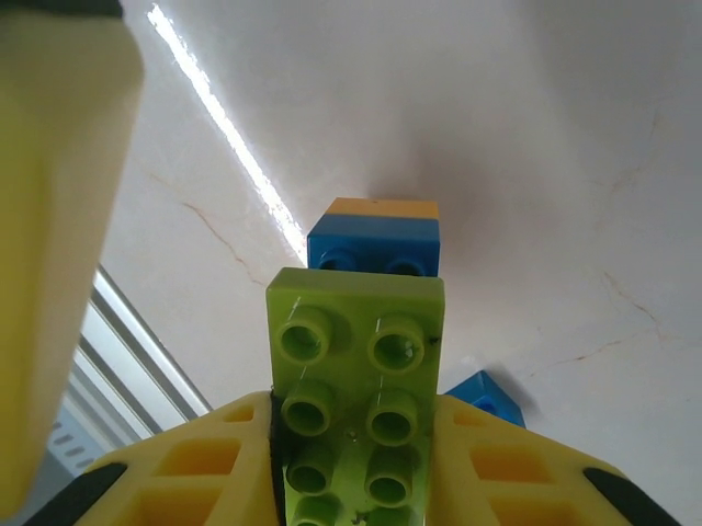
Depth reading at the table at (527,132) in cm?

16.8

Depth reading at the point at (194,300) in cm?

22.2

Depth reading at the green brick at (358,361) in cm?

7.7

